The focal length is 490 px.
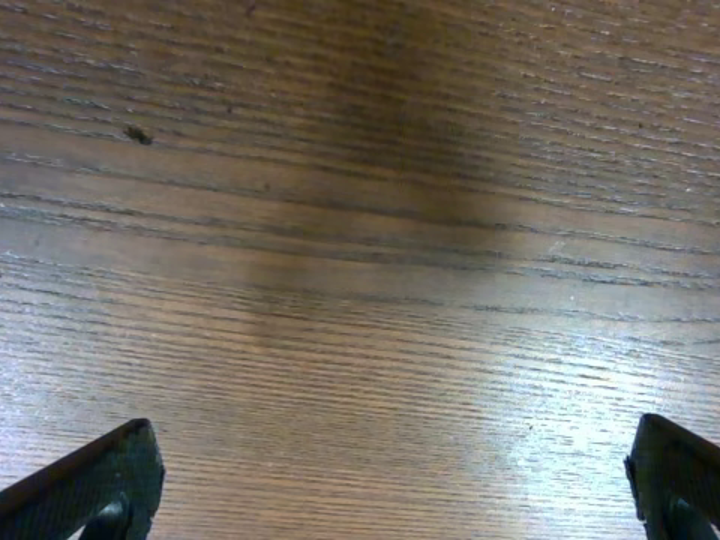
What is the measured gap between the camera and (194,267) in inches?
4.48

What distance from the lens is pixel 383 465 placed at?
137mm

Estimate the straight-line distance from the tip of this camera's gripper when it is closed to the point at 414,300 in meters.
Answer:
0.036

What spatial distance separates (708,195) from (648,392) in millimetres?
57

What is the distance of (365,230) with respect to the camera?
112 mm

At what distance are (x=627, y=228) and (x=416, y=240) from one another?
2.04 inches

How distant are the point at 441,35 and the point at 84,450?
3.90 inches

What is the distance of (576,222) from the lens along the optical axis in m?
0.112

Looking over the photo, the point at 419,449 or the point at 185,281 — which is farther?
the point at 419,449

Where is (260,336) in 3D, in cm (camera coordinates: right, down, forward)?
(-2.4, 1.6, 12.1)

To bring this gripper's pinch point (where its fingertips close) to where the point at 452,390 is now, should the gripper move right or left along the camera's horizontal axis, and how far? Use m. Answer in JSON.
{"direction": "right", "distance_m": 0.018}

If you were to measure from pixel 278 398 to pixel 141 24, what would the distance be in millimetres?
88

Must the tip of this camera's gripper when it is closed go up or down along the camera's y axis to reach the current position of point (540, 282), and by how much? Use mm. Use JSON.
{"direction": "up", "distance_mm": 31}

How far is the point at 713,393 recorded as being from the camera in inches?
5.20

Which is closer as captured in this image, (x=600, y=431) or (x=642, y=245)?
(x=642, y=245)

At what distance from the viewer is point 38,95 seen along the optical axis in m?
0.100

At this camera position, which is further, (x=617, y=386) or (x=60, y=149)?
(x=617, y=386)

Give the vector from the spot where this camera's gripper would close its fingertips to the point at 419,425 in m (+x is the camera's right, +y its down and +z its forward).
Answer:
(0.009, 0.008, 0.037)

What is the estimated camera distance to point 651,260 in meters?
0.116

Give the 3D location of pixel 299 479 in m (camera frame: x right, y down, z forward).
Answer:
(-0.017, 0.059, 0.138)

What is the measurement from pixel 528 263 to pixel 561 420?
5.1cm

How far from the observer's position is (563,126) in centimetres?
10.4

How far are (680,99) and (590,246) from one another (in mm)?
38

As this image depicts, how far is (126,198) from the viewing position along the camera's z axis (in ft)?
0.354

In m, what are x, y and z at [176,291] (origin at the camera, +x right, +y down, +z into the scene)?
(-0.042, 0.005, 0.116)
